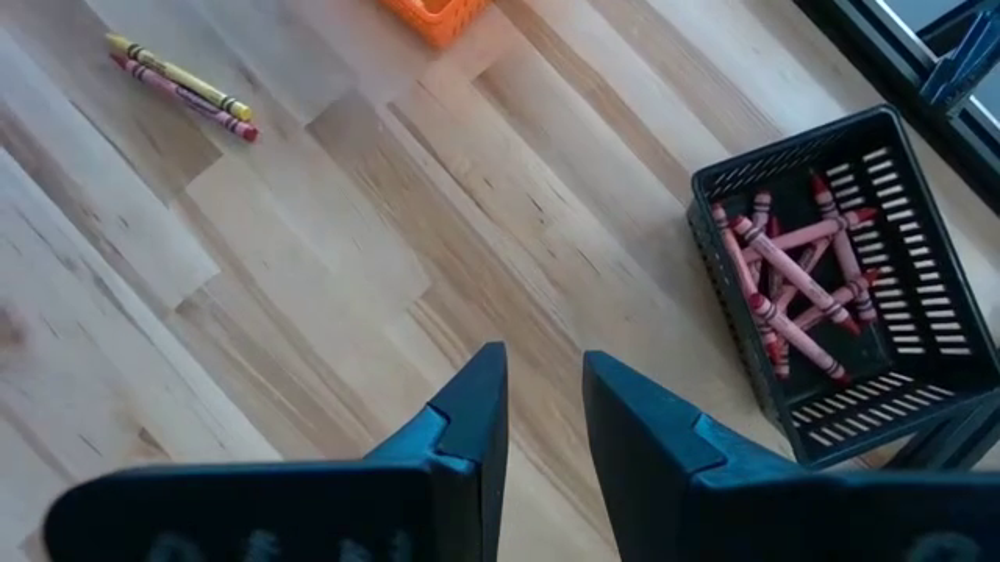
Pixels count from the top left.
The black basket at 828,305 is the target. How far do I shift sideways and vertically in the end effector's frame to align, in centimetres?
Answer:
Right 16.1 cm and down 5.1 cm
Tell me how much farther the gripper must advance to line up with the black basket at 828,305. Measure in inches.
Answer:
6.1 in
